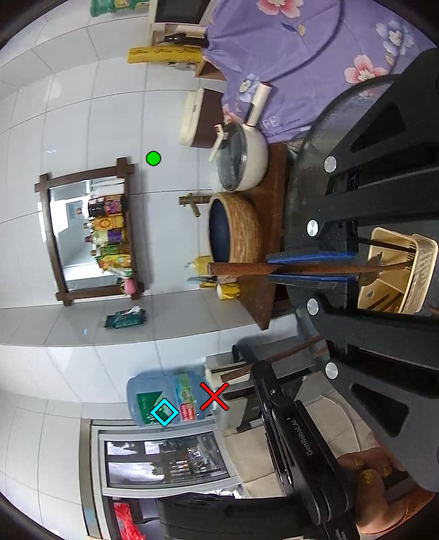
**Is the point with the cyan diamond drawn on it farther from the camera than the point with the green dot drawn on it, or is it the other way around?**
the point with the green dot drawn on it

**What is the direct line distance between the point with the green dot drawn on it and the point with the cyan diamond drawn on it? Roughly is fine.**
1207 millimetres

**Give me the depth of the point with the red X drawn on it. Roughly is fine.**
812 millimetres

